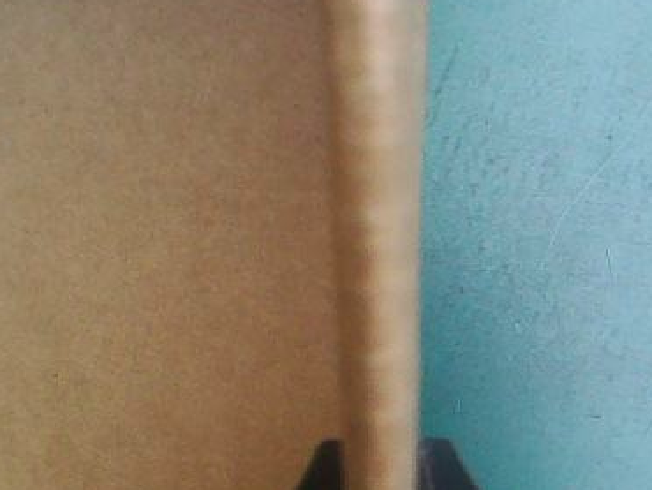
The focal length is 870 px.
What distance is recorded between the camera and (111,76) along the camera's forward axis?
7.27 inches

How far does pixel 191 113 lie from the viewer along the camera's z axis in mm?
184

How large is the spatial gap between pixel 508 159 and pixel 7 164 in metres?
0.243

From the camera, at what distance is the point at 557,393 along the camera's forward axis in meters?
0.356

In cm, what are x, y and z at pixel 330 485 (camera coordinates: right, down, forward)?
(0.1, 2.9, 10.3)

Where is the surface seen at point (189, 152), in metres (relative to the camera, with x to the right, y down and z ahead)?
(-0.029, -0.019, 0.186)

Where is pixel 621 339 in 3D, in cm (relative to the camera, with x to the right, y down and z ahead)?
(12.3, 3.9, 35.6)

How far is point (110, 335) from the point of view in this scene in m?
0.194

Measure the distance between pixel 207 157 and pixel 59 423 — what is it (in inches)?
2.73

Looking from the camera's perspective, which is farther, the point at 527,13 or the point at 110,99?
the point at 527,13

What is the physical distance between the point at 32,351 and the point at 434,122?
0.789ft

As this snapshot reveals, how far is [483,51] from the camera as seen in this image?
1.299 feet

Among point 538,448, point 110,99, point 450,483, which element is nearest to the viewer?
point 450,483

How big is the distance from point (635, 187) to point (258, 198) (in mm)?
235

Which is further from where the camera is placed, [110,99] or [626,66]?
[626,66]

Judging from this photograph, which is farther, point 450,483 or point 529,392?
point 529,392

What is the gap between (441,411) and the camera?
0.364 metres

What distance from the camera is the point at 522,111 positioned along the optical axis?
38.6cm

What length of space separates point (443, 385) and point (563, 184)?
0.334 feet

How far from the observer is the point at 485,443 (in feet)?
1.172

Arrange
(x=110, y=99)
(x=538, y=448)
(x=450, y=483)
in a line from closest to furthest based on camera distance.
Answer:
(x=450, y=483) → (x=110, y=99) → (x=538, y=448)

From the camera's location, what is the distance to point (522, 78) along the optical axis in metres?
0.390

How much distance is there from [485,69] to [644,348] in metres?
0.142
